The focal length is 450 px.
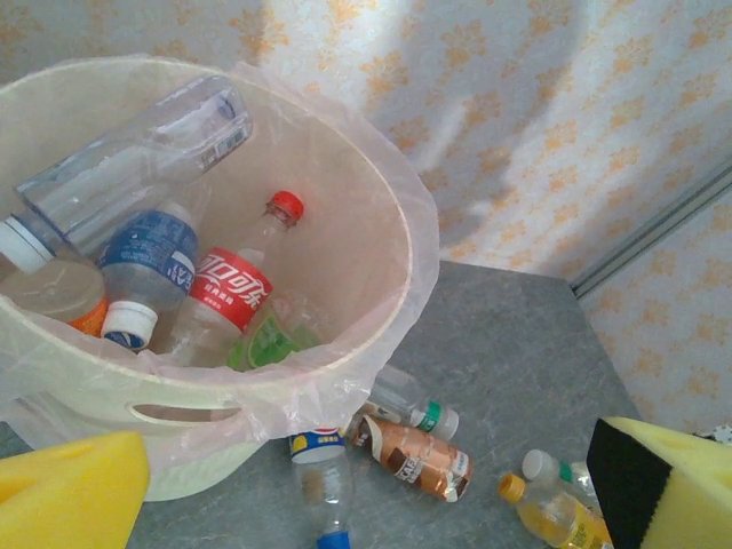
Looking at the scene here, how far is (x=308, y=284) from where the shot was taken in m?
0.424

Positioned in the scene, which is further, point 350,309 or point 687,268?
point 687,268

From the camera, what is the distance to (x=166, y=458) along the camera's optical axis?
9.00 inches

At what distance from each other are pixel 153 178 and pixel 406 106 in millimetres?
346

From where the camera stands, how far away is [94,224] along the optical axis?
0.909 ft

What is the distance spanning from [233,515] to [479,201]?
1.785 feet

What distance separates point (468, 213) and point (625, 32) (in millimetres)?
308

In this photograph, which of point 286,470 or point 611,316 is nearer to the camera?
point 286,470

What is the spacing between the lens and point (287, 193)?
40.2 centimetres

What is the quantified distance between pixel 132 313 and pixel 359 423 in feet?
0.991

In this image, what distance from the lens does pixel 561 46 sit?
0.520 metres

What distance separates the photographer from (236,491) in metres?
0.446

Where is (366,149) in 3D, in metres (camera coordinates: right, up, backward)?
(0.005, 0.100, -0.355)

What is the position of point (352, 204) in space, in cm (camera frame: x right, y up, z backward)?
(-0.6, 5.8, -36.9)

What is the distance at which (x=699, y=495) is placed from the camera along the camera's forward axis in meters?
0.063

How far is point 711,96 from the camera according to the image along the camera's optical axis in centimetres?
62.5

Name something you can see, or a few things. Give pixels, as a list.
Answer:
- green band (428,416)

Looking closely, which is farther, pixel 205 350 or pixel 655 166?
pixel 655 166
